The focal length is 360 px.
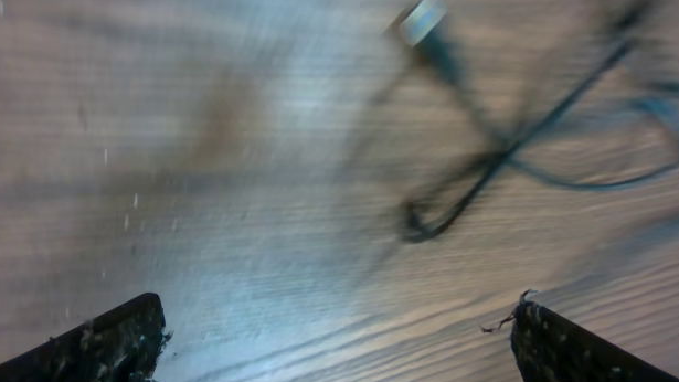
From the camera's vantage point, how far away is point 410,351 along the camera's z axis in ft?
0.73

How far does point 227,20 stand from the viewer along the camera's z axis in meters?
0.16

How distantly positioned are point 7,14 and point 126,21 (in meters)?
0.04

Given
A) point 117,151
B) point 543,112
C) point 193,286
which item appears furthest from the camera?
point 543,112

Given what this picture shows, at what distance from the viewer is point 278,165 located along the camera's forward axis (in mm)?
176

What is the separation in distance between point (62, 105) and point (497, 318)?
26.5 cm

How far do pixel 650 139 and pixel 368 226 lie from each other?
202 mm

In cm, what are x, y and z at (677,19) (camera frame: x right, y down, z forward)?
(20.7, -10.5, 21.6)

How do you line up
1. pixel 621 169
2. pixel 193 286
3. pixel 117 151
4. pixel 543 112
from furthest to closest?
pixel 621 169, pixel 543 112, pixel 193 286, pixel 117 151

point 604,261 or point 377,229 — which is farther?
point 604,261

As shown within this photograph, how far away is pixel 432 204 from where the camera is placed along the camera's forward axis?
20.3 centimetres

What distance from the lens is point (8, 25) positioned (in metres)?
0.14

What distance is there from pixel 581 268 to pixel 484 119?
0.14m

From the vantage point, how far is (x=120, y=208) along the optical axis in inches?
6.41

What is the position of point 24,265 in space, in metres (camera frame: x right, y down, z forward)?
(-0.139, 0.033, 0.158)

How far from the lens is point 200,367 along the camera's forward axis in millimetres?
190

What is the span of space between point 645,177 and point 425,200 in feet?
0.54

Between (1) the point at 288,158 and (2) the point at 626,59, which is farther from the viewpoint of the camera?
(2) the point at 626,59

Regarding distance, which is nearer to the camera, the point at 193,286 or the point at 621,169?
the point at 193,286

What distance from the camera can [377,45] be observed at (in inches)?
6.87

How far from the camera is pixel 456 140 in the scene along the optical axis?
19.7 cm

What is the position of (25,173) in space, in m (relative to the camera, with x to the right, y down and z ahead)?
(-0.132, -0.007, 0.150)

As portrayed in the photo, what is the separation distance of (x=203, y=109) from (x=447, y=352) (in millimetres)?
205
